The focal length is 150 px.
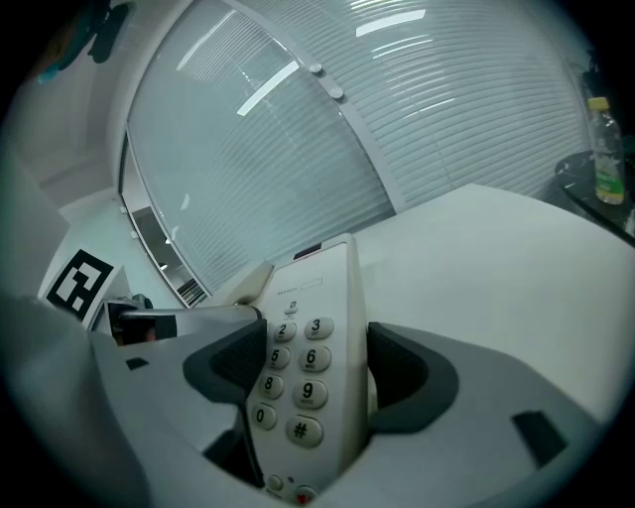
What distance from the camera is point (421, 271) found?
0.185 m

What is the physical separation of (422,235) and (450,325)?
0.567 feet

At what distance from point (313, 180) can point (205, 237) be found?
58.7 centimetres

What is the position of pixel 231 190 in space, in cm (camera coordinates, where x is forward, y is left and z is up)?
(48.0, 31.5, 21.7)

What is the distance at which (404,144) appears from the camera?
291mm

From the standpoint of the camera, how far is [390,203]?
36.8 centimetres

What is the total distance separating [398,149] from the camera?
11.84 inches

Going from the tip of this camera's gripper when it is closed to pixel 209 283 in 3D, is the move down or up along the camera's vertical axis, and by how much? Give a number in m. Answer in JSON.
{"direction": "down", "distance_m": 0.149}

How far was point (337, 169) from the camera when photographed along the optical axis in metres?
0.374

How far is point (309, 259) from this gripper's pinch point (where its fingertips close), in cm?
6.6

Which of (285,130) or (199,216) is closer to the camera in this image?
(285,130)

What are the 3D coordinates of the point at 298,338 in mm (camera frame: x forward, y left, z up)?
(90, 13, -59)

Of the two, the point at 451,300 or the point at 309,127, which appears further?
the point at 309,127

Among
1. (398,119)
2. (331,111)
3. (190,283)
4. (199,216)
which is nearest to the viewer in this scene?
(398,119)

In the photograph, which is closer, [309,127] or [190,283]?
[309,127]

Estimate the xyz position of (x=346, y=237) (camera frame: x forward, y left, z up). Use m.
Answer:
(0.156, -0.030, 0.013)

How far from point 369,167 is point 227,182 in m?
0.477

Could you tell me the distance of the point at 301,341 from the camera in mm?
88

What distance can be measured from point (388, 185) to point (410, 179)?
67 mm

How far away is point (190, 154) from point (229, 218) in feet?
1.112

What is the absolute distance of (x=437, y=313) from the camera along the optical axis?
129mm

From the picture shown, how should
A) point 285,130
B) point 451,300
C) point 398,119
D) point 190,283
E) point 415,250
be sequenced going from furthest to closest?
point 190,283, point 285,130, point 398,119, point 415,250, point 451,300

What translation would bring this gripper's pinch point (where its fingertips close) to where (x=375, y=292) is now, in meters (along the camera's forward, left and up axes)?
(0.100, -0.090, -0.009)

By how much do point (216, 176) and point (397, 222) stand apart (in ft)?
2.037

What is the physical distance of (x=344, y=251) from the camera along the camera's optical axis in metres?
0.140

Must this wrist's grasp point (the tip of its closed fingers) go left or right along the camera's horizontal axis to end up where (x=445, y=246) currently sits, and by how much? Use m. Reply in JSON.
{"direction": "right", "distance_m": 0.200}

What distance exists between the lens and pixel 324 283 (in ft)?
0.394
